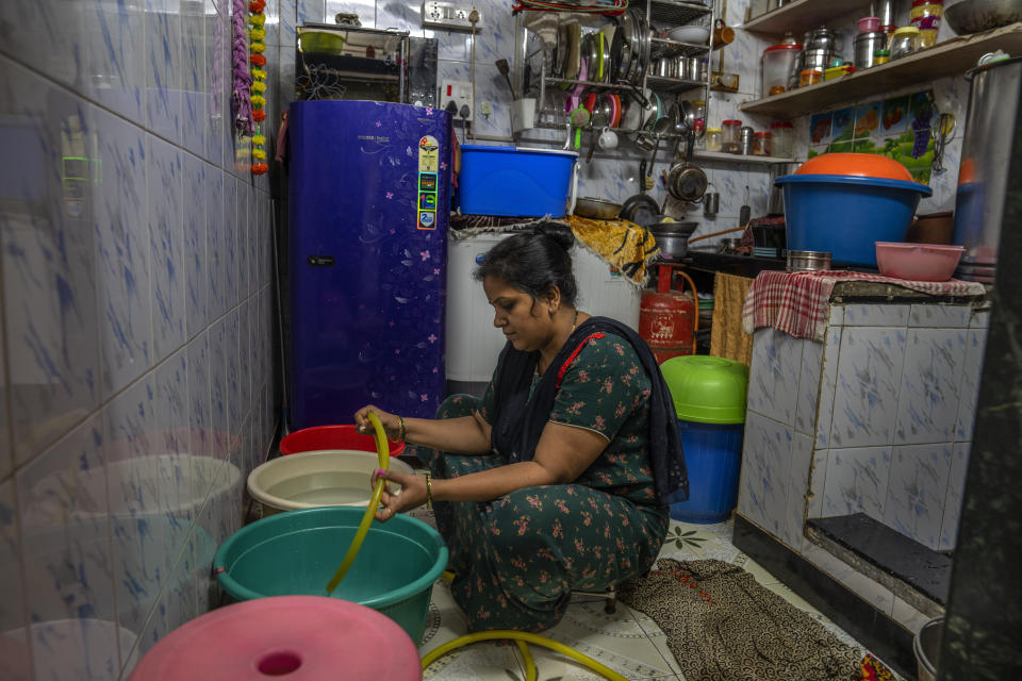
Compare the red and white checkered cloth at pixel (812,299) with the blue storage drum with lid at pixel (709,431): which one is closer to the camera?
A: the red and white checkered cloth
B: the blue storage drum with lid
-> A
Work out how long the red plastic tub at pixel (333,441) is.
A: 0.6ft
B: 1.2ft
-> B
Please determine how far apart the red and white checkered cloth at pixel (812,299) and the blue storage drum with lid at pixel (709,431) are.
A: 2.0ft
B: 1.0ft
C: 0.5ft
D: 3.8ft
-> A
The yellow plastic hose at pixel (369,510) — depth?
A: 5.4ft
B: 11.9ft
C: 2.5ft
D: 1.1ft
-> A
